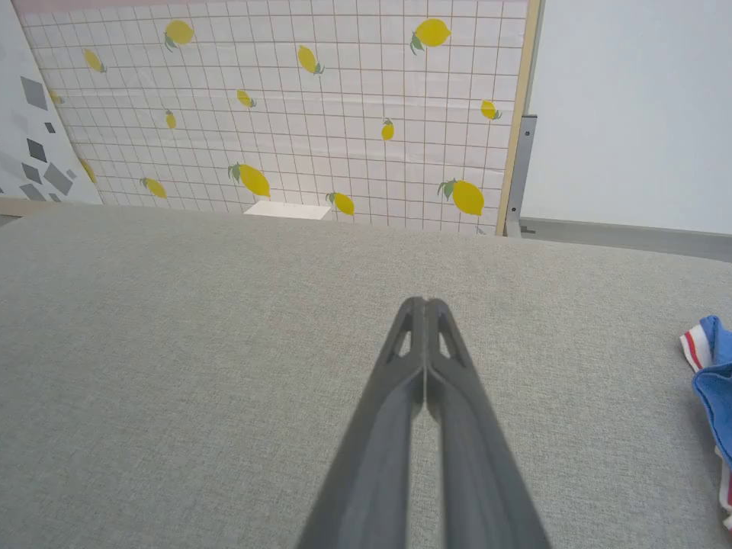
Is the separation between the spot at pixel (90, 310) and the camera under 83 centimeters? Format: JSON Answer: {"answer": true}
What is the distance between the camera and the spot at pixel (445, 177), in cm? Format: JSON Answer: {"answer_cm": 81.6}
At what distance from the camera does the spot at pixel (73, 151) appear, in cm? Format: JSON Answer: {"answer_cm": 108.3}
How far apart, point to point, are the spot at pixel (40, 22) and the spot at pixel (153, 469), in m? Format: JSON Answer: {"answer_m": 1.140}
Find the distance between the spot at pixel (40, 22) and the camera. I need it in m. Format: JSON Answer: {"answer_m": 0.889}
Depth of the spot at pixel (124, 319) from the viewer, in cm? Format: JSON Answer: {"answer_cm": 32.5}
